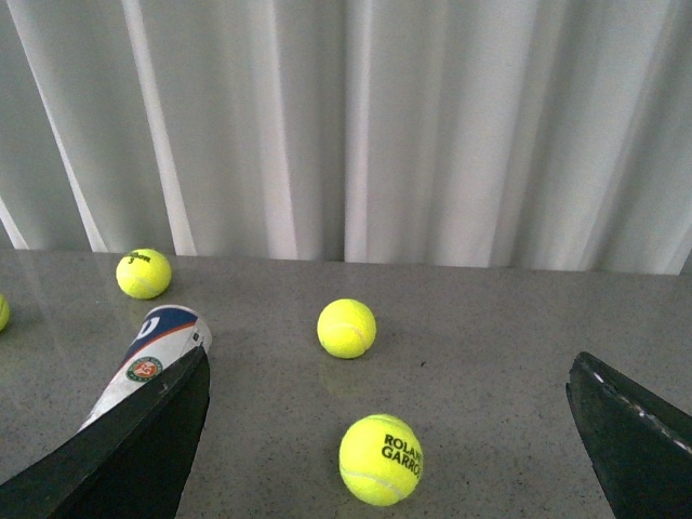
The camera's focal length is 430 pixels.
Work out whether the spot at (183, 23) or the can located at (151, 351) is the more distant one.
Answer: the spot at (183, 23)
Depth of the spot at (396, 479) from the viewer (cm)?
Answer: approximately 31.7 centimeters
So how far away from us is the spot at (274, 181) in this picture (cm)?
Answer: approximately 63.8 centimeters
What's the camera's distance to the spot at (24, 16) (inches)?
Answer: approximately 20.3 inches
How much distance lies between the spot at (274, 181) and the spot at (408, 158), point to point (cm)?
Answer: approximately 19.9 centimeters
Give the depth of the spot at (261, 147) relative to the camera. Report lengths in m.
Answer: approximately 0.618 meters
